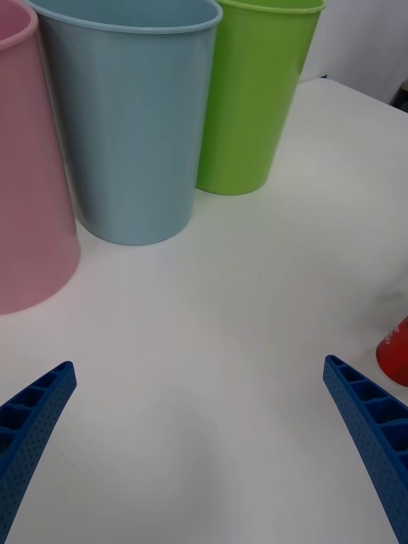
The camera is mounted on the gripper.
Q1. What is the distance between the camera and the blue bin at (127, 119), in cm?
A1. Its depth is about 27.0cm.

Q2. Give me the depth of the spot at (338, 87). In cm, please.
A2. The spot at (338, 87) sits about 80.2cm away.

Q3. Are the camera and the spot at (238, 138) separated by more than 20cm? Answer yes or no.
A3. Yes

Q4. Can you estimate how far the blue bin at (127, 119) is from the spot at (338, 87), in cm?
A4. Straight line: 73.6cm.

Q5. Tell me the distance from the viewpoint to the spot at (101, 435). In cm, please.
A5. I'd say 25.4cm.

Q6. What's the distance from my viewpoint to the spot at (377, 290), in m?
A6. I'd say 0.390m.

